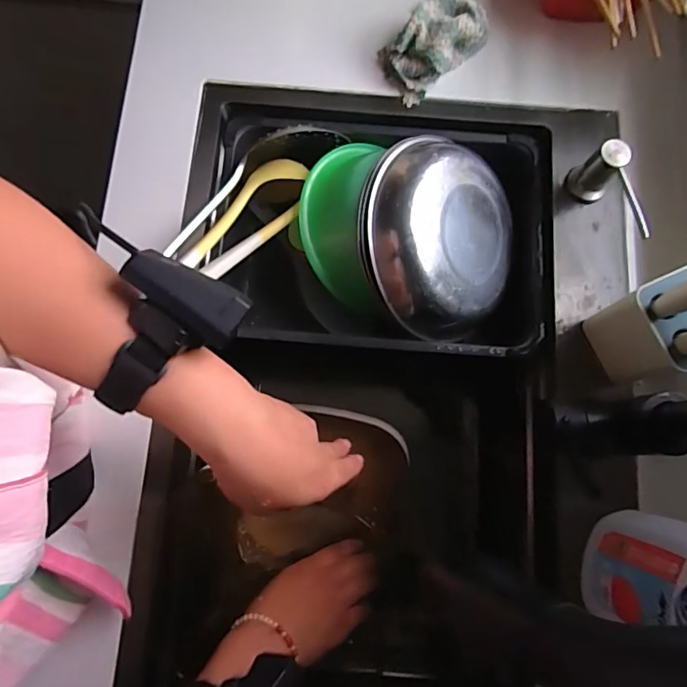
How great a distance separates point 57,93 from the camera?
2.374 feet

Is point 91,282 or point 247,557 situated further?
point 247,557

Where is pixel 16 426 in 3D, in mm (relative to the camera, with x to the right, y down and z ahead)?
(-165, 42, 250)

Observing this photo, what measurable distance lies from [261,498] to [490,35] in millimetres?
552

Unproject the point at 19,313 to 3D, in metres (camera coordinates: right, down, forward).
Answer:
(-0.172, -0.016, 0.262)

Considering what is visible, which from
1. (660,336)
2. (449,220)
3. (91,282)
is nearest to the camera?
(91,282)

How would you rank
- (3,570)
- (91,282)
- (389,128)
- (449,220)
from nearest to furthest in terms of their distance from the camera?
1. (3,570)
2. (91,282)
3. (449,220)
4. (389,128)

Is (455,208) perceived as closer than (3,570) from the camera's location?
No

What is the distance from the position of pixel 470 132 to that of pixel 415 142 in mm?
89

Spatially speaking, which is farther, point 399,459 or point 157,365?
point 399,459

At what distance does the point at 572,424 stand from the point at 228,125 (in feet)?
1.50

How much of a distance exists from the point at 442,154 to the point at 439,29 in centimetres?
13.6

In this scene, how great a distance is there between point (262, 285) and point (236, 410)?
0.37 m

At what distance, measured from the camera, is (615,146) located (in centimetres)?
46.0

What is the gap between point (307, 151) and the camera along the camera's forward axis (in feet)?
1.81

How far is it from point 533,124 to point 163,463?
0.53 meters

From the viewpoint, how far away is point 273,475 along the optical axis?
322 millimetres

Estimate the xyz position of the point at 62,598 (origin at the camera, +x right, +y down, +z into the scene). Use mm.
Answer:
(-212, 192, 373)

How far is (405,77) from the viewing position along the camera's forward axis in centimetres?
52.8

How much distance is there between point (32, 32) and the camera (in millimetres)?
678

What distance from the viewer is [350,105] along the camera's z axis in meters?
0.54

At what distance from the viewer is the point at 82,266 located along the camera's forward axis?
0.920 feet

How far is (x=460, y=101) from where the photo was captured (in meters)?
0.54
